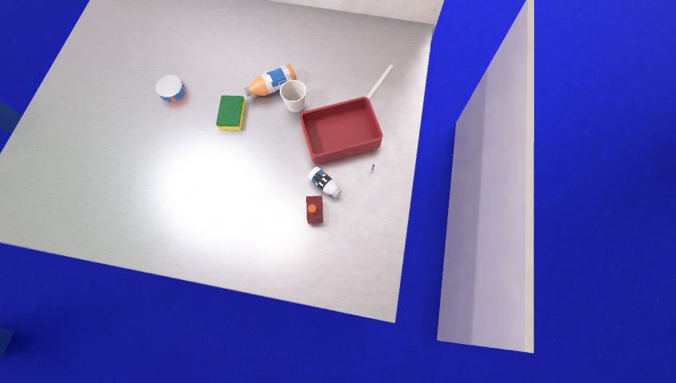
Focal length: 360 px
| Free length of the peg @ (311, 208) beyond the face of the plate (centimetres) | 1.4 centimeters |
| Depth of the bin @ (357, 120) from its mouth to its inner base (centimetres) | 4.5 centimeters |
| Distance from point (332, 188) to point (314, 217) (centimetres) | 10.0 centimeters |
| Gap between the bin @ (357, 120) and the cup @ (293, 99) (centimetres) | 3.2 centimeters |
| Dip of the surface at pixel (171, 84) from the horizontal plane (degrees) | 0° |
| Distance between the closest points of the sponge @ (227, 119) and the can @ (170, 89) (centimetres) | 13.6 centimeters |
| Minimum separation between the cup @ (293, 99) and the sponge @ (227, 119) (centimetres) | 13.2 centimeters |
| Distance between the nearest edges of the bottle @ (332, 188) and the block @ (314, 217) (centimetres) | 1.9 centimeters |
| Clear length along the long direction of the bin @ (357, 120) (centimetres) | 21.0 centimeters |
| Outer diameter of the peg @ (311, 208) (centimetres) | 2.2 centimeters |
